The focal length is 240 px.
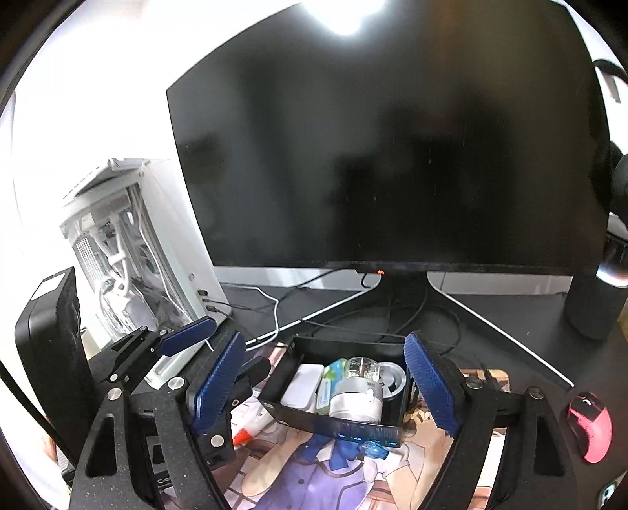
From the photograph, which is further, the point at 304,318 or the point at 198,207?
the point at 304,318

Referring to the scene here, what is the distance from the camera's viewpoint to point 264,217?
1.032ft

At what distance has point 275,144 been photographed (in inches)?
9.88

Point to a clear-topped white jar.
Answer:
[357, 396]

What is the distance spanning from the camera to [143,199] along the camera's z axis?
33.8 cm

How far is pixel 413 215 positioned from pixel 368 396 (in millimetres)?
194

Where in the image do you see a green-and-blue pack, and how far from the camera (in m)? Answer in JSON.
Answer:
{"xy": [328, 383], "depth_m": 0.314}

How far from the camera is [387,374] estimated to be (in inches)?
11.49

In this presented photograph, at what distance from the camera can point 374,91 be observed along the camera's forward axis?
0.182 m

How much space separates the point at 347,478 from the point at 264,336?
310mm

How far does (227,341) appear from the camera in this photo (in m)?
0.099

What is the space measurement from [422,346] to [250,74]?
324 millimetres

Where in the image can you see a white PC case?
(130, 251)

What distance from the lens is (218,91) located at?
23.3cm

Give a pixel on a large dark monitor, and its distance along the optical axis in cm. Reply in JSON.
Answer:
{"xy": [393, 157], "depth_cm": 21.3}

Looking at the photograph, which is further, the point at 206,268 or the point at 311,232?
the point at 206,268

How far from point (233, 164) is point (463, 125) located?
11.06 inches

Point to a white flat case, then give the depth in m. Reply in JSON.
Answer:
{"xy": [302, 383], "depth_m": 0.317}

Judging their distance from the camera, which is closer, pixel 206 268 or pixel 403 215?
pixel 403 215

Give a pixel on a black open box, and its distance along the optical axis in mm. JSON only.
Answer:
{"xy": [353, 430], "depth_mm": 225}

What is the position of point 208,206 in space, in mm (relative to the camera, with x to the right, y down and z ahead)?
(-189, -105, 347)

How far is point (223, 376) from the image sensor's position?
0.270 ft

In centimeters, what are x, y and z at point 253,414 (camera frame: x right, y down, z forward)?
(-11.2, 22.1, 31.5)
